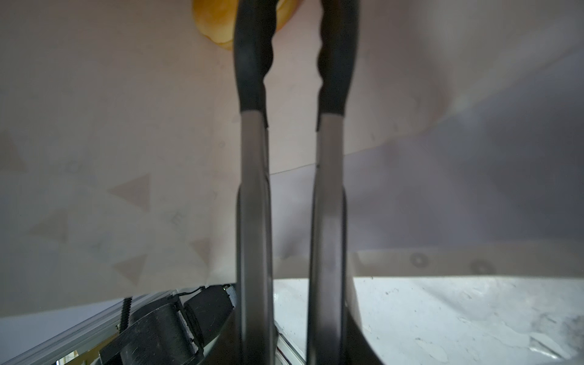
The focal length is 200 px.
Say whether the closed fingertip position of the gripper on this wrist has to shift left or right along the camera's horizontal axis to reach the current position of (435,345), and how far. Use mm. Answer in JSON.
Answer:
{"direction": "right", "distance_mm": 97}

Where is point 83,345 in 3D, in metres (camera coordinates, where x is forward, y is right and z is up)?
(0.470, -0.470, -0.363)

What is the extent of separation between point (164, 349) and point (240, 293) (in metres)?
0.248

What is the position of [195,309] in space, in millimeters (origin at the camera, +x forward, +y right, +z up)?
(261, -118, -158)

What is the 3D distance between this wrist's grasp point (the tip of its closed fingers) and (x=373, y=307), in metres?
0.104

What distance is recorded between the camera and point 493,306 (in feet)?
0.359

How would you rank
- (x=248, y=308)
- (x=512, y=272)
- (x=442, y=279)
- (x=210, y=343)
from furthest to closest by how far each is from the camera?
(x=210, y=343) → (x=442, y=279) → (x=512, y=272) → (x=248, y=308)

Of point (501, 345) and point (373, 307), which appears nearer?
point (501, 345)

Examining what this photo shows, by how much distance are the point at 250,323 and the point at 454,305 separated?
131 millimetres

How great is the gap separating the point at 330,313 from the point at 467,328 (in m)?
0.122

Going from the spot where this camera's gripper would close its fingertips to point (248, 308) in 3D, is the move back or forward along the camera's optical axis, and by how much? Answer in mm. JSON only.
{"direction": "back", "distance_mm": 36}

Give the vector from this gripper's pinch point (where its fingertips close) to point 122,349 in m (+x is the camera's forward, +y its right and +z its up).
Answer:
(0.127, -0.178, -0.124)

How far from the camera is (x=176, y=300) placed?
24.9 centimetres

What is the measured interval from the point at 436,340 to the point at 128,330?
0.295m

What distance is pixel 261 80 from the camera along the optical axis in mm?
66

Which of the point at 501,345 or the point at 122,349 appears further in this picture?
the point at 122,349

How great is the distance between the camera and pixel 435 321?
13.1 centimetres

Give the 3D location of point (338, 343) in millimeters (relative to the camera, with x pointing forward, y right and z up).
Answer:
(56, 14, -43)

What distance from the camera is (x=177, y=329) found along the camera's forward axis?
9.26 inches

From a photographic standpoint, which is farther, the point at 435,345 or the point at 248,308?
the point at 435,345

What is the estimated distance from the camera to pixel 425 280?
130mm

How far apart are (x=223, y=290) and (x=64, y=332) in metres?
0.477

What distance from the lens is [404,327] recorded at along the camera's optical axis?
0.146 meters

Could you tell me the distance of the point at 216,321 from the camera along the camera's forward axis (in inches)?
10.67

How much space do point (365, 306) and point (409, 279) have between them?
0.047 meters

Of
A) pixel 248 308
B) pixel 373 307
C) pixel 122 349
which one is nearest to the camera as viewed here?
pixel 248 308

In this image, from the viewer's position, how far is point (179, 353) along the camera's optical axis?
226 millimetres
